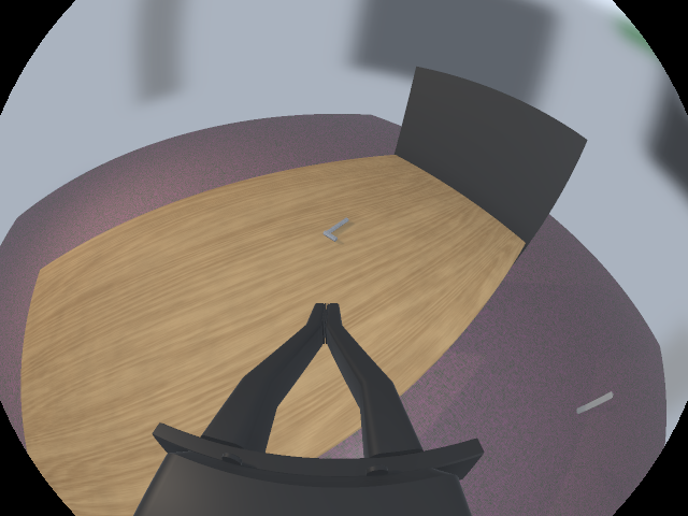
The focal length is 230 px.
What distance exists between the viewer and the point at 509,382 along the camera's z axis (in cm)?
94.6

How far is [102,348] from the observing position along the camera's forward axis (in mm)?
194

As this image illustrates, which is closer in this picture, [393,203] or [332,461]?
[332,461]

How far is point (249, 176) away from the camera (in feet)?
6.77

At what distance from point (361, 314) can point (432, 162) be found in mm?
669

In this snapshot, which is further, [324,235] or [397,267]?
[324,235]

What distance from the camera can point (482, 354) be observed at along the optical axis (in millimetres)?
1073

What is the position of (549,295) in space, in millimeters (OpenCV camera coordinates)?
(1868, 337, 1497)

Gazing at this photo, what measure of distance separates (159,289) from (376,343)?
1.155ft

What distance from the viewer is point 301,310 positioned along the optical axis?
0.32 meters

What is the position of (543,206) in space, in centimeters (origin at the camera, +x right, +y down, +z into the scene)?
(57.9, -14.8, 48.5)

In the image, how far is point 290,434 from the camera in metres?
0.20

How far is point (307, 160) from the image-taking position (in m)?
2.48

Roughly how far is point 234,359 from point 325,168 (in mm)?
577

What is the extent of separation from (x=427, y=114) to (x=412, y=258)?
59.1cm

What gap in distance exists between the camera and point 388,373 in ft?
0.88

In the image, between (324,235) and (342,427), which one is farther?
(324,235)
